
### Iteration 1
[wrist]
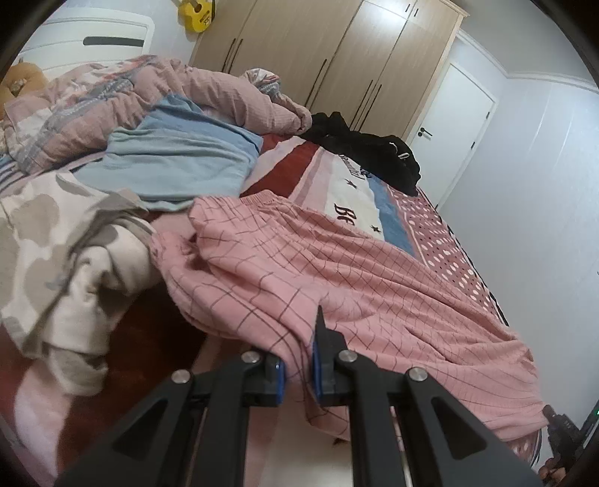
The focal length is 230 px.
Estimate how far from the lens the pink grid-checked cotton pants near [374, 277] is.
265 millimetres

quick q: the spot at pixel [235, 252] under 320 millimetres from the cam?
yep

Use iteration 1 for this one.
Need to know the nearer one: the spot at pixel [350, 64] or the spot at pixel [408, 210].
the spot at pixel [408, 210]

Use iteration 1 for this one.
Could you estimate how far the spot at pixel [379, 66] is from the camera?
1330 millimetres


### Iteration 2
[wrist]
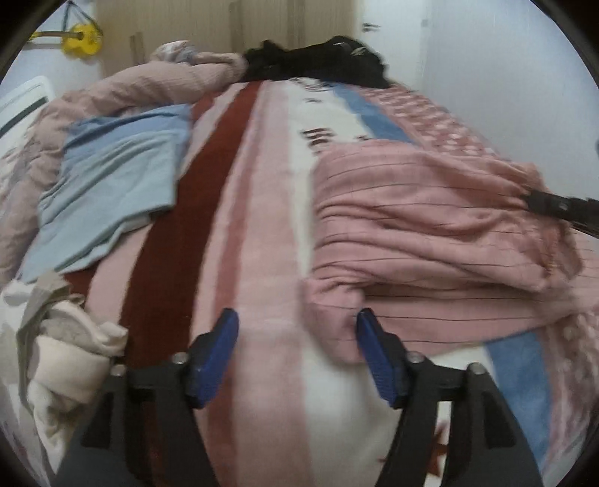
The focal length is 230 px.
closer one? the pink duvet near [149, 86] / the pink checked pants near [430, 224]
the pink checked pants

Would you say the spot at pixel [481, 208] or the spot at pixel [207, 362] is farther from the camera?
the spot at pixel [481, 208]

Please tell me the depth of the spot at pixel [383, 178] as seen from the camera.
142 millimetres


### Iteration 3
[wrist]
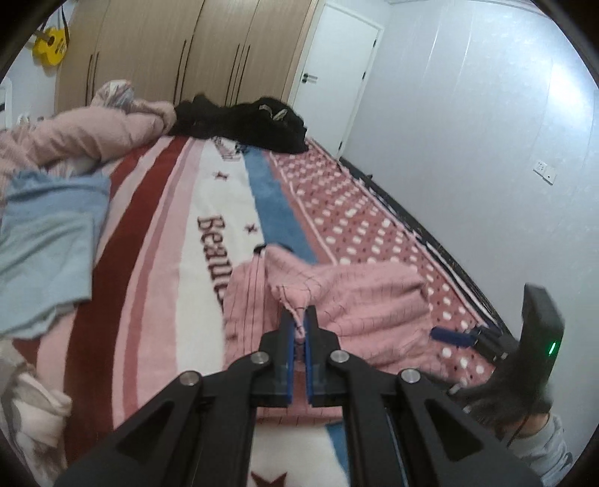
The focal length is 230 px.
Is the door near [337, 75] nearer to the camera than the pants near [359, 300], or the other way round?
the pants

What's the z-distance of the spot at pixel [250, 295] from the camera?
236 millimetres

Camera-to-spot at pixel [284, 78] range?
1478 millimetres

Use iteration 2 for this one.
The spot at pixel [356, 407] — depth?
106 millimetres

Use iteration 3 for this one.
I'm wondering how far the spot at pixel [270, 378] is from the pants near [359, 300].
183 millimetres


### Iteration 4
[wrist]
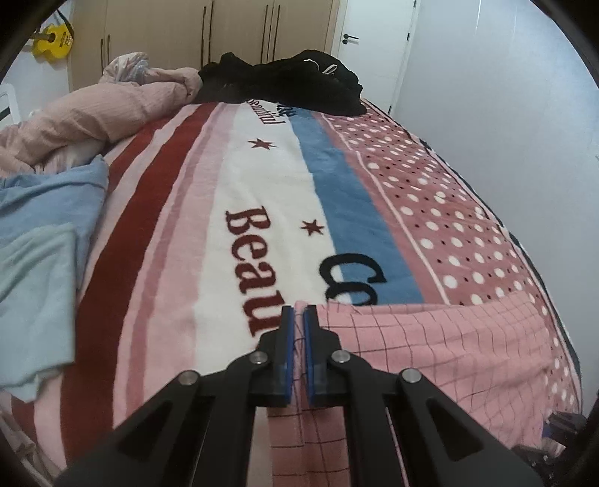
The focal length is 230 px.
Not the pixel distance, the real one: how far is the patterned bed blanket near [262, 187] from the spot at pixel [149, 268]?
175 millimetres

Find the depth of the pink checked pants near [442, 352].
149 millimetres

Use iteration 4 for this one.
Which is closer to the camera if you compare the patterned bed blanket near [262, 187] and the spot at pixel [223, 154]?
the patterned bed blanket near [262, 187]

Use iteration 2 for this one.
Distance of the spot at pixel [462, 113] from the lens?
1436 millimetres

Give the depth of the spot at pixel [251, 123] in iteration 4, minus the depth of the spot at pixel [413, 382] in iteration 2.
408 millimetres

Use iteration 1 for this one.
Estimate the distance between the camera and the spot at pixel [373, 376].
67 millimetres

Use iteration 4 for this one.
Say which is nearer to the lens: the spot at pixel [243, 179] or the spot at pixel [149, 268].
the spot at pixel [149, 268]

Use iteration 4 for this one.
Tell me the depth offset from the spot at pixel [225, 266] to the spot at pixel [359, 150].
203 millimetres

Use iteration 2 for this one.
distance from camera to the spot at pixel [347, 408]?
106 millimetres

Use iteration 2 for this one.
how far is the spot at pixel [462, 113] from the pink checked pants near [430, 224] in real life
2356 millimetres

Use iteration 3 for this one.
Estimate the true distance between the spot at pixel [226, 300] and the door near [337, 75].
2767 millimetres

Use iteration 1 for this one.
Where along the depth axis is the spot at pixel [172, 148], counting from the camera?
326 millimetres

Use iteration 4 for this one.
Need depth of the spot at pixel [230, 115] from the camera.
509 millimetres

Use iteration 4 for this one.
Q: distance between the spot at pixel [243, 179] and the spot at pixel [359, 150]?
249 millimetres

